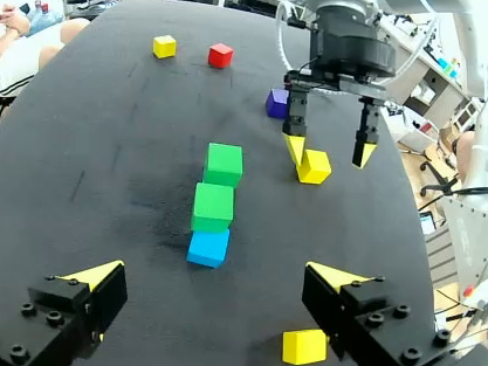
- the green cube @ (214, 199) width estimate: 31 millimeters
- deeper of the green cube @ (214, 199) and the small yellow cube @ (315, 170): the small yellow cube
- 3D distance between the small yellow cube @ (315, 170) and the red cube @ (219, 59): 248 millimeters
